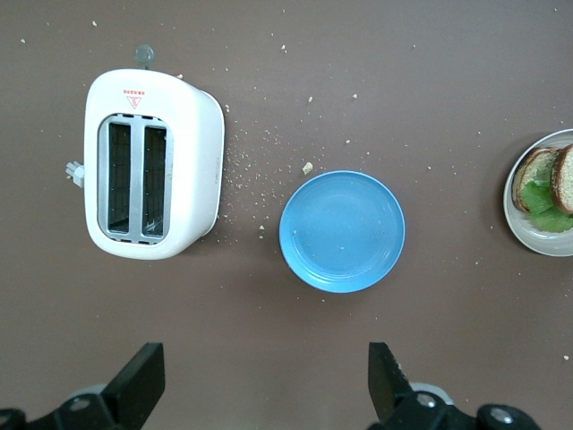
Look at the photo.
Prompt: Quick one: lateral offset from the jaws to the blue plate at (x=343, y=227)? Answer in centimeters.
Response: 9.7 to the right

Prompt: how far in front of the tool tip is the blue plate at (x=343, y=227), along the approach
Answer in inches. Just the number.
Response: 15.8

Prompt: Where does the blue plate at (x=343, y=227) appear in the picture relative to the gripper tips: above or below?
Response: above

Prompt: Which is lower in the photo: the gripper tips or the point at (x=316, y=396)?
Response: the point at (x=316, y=396)

